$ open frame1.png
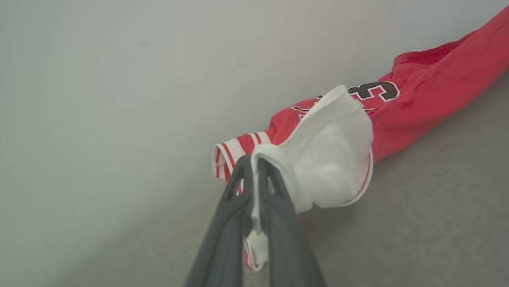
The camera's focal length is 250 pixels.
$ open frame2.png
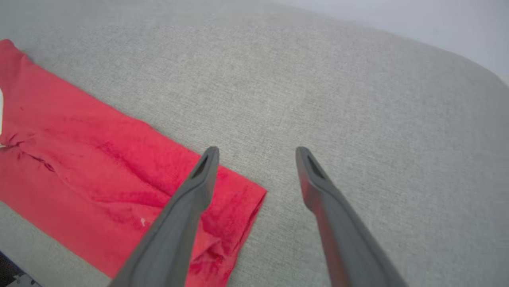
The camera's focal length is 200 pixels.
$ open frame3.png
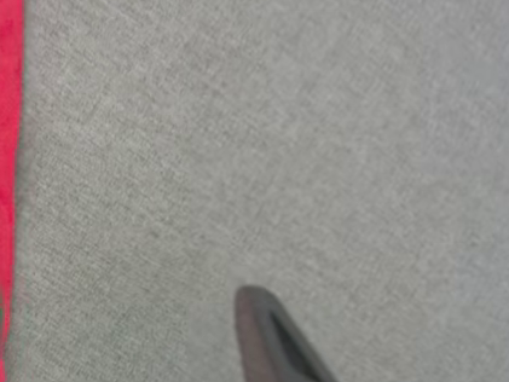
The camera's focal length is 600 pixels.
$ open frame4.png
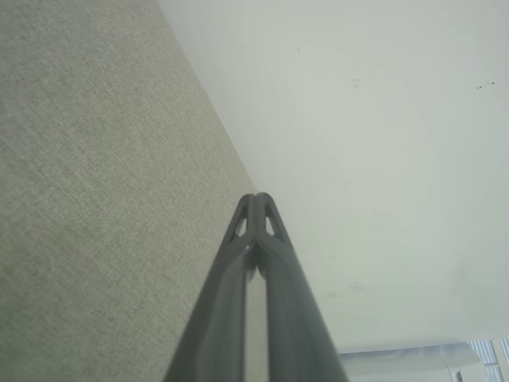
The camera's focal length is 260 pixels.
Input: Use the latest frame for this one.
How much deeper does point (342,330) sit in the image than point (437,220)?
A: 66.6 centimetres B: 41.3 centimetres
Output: B: 41.3 centimetres
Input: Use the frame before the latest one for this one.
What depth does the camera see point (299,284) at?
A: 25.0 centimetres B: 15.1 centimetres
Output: A: 25.0 centimetres
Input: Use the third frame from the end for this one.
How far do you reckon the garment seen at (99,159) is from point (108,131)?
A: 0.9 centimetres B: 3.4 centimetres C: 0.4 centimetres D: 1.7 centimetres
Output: B: 3.4 centimetres
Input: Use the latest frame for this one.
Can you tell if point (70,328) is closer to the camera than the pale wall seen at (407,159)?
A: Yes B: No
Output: A: Yes
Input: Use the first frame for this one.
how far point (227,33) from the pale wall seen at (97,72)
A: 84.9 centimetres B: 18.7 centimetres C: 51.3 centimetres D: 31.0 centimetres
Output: B: 18.7 centimetres
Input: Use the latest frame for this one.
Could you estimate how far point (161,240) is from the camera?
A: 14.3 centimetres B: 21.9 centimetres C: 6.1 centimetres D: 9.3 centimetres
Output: B: 21.9 centimetres
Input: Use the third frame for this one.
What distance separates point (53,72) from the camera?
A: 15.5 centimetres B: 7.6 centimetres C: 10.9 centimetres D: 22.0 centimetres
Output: D: 22.0 centimetres
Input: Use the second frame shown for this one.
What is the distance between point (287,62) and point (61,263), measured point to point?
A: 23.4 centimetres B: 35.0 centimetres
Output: B: 35.0 centimetres
